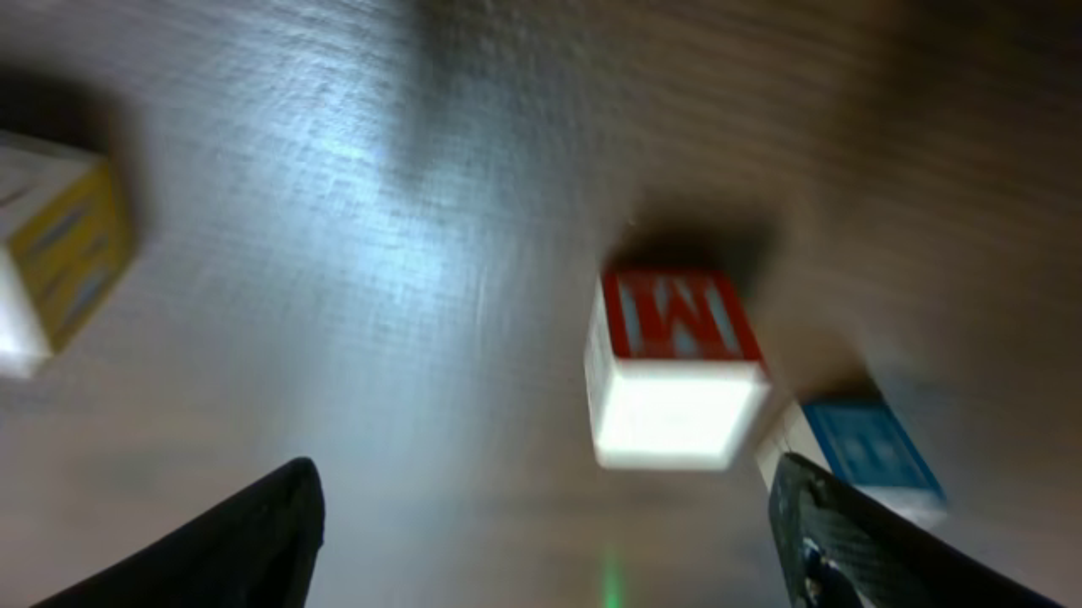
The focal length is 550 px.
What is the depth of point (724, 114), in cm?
9.9
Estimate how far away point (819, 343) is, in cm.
14.0
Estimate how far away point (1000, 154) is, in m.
0.10
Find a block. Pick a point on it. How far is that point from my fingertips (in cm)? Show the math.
Where the fingertips would meet: pixel (534, 502), depth ~ 9.5 cm
Block: pixel (65, 244), depth ~ 9.6 cm
Forward = object depth - fingertip depth = 9.6 - 9.5 = 0.1 cm
Right of the fingertips ~ -8.3 cm
Down from the fingertips ~ -4.5 cm
Distance = sqrt(forward**2 + right**2 + down**2) = sqrt(0.1**2 + (-8.3)**2 + (-4.5)**2) = 9.4 cm
